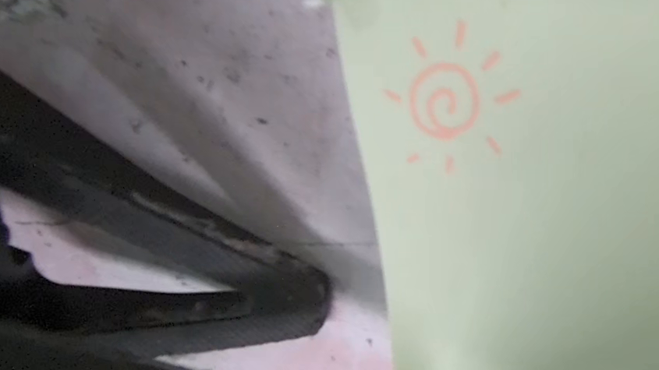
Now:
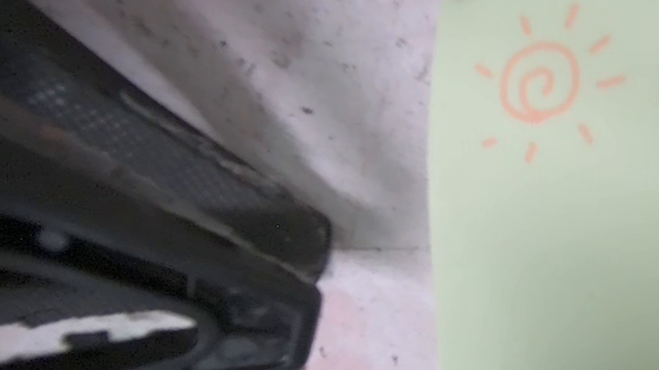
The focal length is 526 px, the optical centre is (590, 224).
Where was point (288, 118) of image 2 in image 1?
[248, 129]
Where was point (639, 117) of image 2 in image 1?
[532, 124]
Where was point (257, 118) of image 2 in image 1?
[222, 129]
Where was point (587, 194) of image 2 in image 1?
[495, 199]
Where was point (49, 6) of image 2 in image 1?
[42, 37]
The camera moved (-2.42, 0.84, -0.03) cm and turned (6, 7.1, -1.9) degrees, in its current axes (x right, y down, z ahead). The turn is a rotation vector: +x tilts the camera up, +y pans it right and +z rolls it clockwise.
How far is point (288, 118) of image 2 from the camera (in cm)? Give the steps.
In image 1: (248, 129)
Lens distortion: small, but non-square pixels can throw off triangulation
Estimated depth ~ 9.6 cm
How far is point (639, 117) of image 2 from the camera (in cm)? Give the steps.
In image 1: (532, 124)
Lens distortion: small, but non-square pixels can throw off triangulation
Estimated depth ~ 7.5 cm
